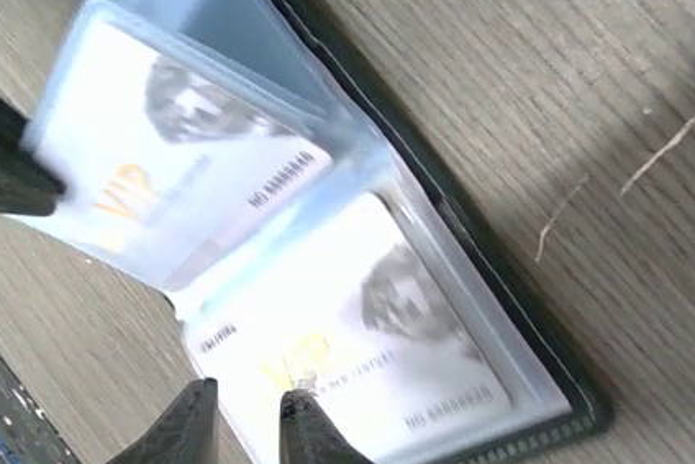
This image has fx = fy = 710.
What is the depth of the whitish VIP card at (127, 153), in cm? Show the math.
Physical size: about 5.4 cm
Edge pixels: (49, 111), (258, 225)
Apparent size = sqrt((258 - 49)^2 + (225 - 111)^2) = 238 px
Distance = focal length * physical size / apparent size = 710 * 5.4 / 238 = 16.1 cm
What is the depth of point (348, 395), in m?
0.176
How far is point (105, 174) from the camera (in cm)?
17.3
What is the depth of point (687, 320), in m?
0.128
